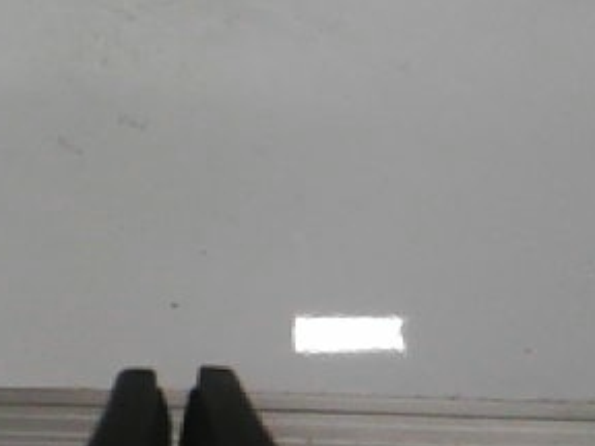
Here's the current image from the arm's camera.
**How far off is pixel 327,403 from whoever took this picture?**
Approximately 17.9cm.

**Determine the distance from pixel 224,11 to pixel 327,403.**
Approximately 7.1cm.

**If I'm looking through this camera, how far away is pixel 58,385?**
Approximately 17.7cm.

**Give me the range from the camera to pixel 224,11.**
Approximately 17.9cm.

